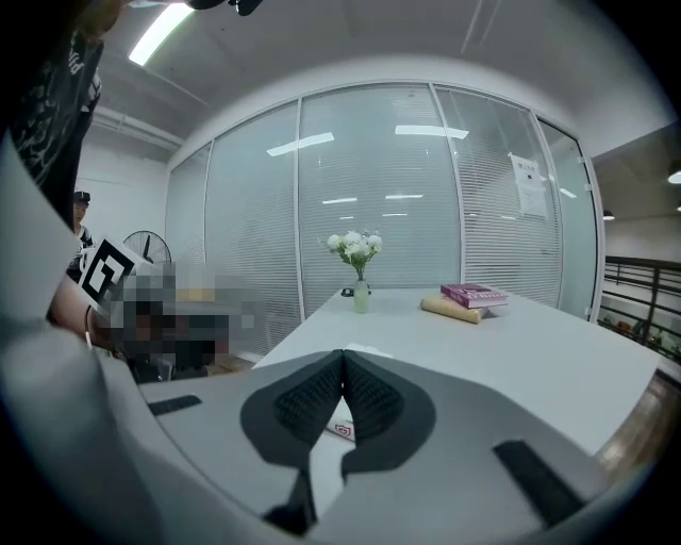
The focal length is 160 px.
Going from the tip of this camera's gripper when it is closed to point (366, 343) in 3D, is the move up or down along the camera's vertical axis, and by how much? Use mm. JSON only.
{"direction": "down", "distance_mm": 124}

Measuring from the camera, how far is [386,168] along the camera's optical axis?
3.091ft

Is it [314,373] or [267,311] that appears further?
[267,311]

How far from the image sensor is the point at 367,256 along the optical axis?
0.534 metres

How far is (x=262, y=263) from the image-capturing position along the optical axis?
47.86 inches

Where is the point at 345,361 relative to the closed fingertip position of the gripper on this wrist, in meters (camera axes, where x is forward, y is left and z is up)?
(-0.008, -0.008, -0.005)

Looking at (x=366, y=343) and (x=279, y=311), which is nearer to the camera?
(x=366, y=343)

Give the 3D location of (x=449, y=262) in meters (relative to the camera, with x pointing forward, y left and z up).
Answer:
(0.930, -0.687, 0.070)

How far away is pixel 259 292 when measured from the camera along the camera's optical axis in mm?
1258

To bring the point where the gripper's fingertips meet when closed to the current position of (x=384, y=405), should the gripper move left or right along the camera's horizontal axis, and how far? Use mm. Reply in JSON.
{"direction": "right", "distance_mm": 26}

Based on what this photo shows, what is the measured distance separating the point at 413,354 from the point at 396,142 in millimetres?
1255

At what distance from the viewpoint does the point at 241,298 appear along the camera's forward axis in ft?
4.324

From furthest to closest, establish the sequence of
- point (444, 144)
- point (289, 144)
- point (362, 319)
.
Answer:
point (289, 144) > point (444, 144) > point (362, 319)

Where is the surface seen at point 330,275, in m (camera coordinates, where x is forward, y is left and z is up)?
(1.102, 0.087, -0.013)

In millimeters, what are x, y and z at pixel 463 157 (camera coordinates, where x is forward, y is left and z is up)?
(821, -839, 812)

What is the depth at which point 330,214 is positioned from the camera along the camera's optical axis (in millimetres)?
1055

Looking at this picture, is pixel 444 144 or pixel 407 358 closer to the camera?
pixel 407 358

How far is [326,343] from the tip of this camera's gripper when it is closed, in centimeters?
31.7

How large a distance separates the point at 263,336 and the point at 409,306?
1.287 metres

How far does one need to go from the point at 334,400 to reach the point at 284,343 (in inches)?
14.02

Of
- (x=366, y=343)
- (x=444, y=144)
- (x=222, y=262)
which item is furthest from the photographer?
(x=222, y=262)

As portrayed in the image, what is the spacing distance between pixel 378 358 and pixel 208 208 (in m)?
2.002

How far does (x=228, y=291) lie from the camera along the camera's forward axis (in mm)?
1346

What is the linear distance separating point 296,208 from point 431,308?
3.434ft

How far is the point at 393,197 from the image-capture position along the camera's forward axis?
958 millimetres

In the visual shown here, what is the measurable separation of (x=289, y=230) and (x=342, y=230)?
39.3 centimetres

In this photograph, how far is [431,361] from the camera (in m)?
0.285
